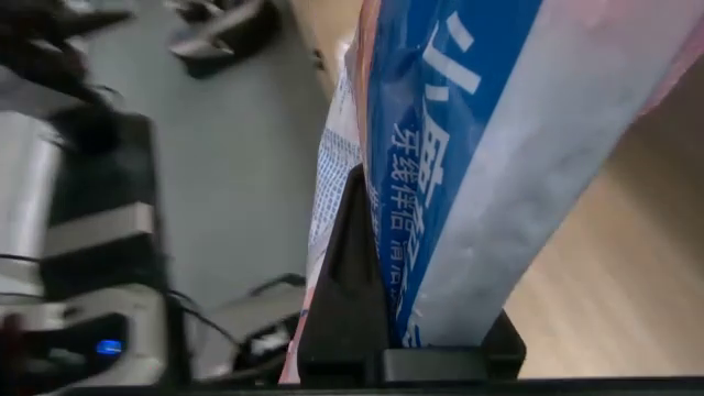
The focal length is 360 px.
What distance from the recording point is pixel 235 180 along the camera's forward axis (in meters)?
1.478

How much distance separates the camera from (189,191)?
1496mm

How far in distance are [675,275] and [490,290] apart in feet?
1.386

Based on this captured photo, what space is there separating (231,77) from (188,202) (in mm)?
740

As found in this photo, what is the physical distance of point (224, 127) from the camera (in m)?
1.657

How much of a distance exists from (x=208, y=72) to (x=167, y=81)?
0.274 meters

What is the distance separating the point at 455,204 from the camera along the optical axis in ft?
0.175

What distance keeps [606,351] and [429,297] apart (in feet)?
1.235

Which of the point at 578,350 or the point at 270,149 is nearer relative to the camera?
the point at 578,350

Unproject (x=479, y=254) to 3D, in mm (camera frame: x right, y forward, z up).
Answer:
(20, 56, -9)

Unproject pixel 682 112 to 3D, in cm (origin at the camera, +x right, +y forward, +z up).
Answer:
(41.1, 44.3, 10.4)

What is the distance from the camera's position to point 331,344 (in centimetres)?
6.5

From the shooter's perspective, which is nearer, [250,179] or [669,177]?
[669,177]

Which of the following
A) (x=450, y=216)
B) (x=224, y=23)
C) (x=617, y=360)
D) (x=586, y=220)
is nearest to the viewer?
(x=450, y=216)

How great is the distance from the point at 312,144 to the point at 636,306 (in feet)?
4.119

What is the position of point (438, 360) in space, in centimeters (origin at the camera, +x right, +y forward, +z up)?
(1.5, 6.1, -2.8)

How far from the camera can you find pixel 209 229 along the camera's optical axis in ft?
4.514

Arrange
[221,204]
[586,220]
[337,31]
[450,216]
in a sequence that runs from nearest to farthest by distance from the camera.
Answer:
1. [450,216]
2. [586,220]
3. [337,31]
4. [221,204]

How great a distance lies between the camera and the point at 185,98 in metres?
1.823

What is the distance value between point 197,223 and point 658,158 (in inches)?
54.47

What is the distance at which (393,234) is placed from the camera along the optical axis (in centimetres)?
7.1

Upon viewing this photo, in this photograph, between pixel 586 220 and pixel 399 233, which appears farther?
pixel 586 220

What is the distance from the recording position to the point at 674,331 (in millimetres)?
331
